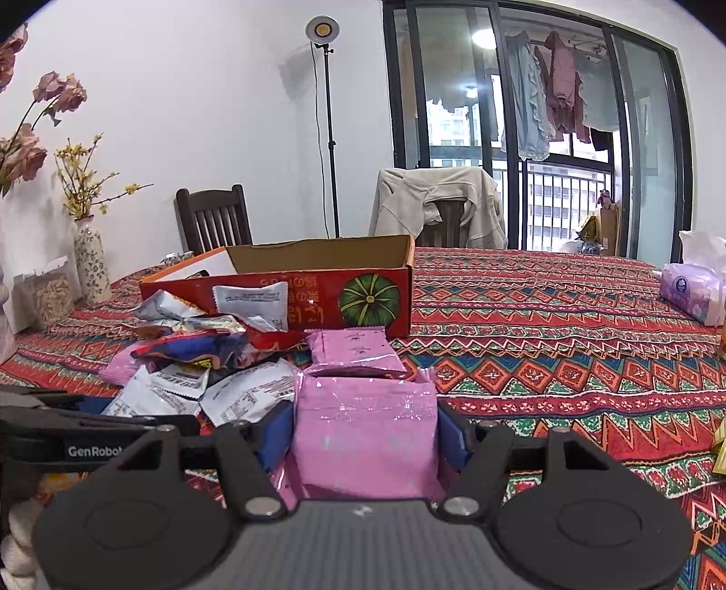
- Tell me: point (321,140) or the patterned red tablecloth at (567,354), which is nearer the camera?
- the patterned red tablecloth at (567,354)
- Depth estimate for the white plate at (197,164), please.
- not visible
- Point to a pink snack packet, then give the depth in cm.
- (363,431), 12.1 cm
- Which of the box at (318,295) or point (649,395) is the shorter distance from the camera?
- point (649,395)
